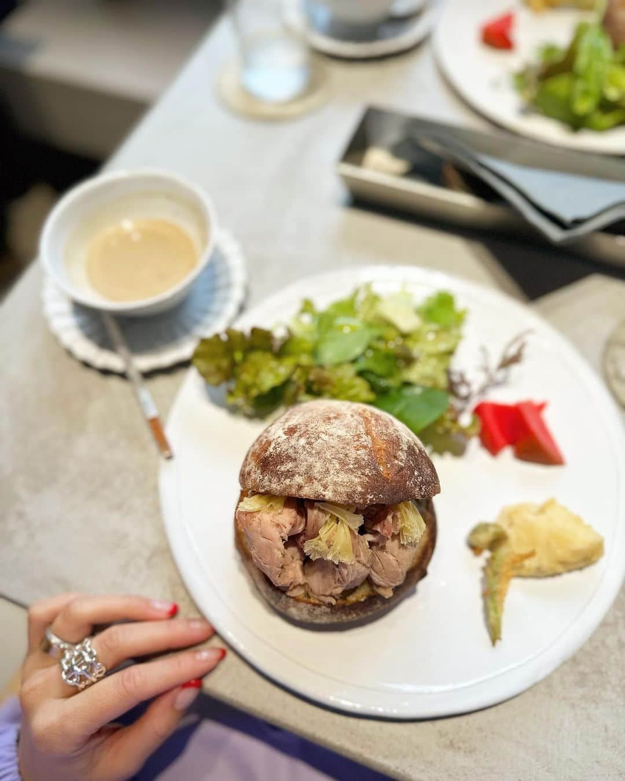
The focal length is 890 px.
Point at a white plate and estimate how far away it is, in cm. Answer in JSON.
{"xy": [161, 328], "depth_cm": 54.5}
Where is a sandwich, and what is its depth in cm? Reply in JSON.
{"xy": [336, 512], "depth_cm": 38.7}
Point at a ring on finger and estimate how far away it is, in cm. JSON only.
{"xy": [81, 665], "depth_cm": 42.4}
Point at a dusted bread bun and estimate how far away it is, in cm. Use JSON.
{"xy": [339, 457], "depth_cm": 38.9}
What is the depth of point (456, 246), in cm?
58.9
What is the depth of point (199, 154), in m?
0.665
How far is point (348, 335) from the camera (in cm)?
49.4
